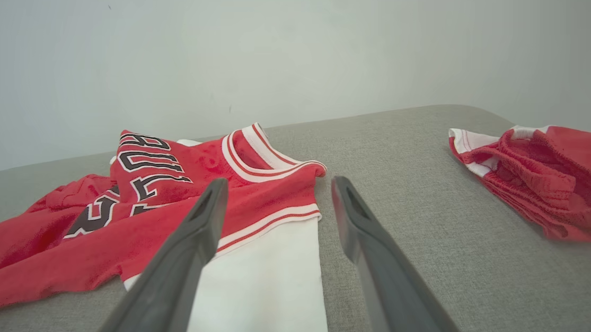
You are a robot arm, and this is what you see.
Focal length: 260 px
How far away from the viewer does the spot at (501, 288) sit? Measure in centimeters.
17 centimeters
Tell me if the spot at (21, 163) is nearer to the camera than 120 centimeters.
yes
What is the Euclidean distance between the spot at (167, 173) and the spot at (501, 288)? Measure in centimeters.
30 centimeters
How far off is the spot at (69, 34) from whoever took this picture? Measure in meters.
0.53 meters
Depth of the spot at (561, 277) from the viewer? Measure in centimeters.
18 centimeters
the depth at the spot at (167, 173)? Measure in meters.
0.26 meters
